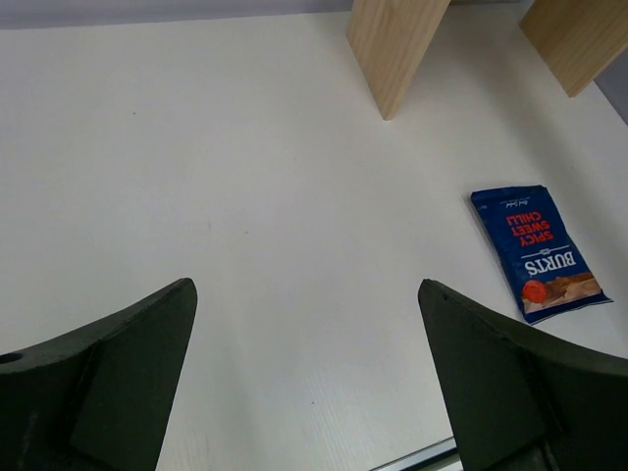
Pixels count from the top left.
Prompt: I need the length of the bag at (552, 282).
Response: Roughly 18.6 centimeters at its longest.

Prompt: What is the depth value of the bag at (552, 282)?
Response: 50.1 centimeters or so.

